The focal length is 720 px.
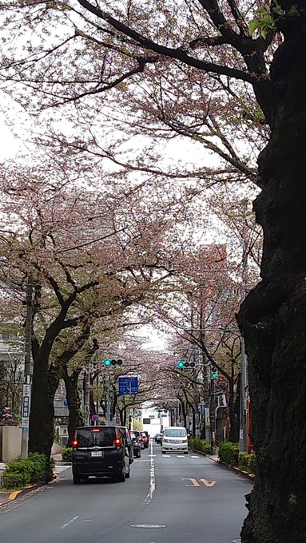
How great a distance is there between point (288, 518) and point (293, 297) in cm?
148

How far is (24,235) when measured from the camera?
21.1 meters

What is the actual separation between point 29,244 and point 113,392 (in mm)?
43861

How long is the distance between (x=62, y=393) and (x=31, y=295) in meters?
40.8

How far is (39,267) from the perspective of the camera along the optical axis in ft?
68.4

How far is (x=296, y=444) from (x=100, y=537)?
670cm

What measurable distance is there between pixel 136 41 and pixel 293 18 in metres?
3.65

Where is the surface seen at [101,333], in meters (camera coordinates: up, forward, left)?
(-2.46, 28.58, 2.03)

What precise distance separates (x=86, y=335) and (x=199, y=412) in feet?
132

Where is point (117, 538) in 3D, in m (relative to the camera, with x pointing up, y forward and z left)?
(-3.87, 10.43, 0.51)

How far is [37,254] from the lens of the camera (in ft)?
66.5

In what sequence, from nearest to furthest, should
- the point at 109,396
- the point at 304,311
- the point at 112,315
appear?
1. the point at 304,311
2. the point at 112,315
3. the point at 109,396

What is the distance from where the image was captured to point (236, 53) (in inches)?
473

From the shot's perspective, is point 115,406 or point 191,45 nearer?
point 191,45

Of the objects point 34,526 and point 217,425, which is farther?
point 217,425

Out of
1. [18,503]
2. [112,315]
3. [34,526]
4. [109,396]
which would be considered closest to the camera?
[34,526]

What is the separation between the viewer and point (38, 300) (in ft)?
80.2

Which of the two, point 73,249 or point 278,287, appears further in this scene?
point 73,249

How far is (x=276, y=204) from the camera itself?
19.2ft

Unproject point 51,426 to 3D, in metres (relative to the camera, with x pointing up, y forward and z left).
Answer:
(-4.81, 22.28, 3.14)

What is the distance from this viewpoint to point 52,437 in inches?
889

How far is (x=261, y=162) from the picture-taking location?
621 cm

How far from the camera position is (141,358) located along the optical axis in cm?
5553
